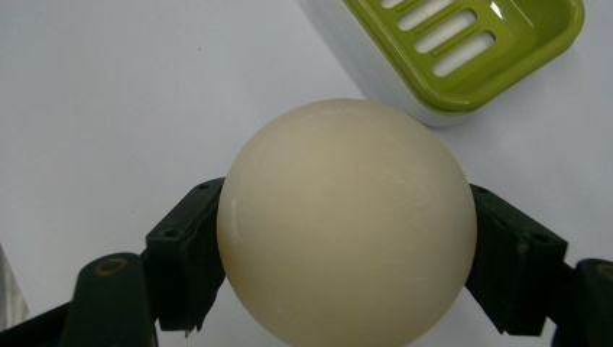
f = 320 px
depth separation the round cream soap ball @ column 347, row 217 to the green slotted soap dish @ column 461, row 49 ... 0.11 m
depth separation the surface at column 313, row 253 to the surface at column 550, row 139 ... 0.11 m
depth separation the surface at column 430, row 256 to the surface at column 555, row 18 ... 0.09 m
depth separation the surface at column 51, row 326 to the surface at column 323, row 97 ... 0.13 m
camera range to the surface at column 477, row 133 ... 0.18 m
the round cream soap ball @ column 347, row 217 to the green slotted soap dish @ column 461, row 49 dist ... 0.15 m
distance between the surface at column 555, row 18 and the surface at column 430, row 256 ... 0.16 m
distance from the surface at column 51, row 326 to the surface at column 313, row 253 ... 0.05 m
